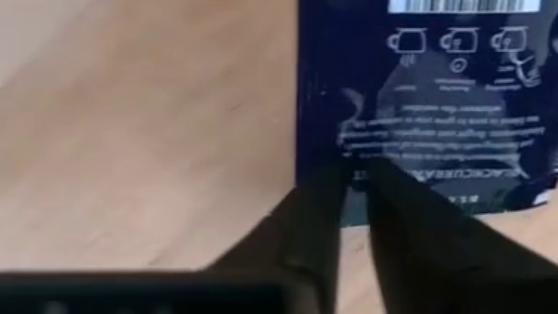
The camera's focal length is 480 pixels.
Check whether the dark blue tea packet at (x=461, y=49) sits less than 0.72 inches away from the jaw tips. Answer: no
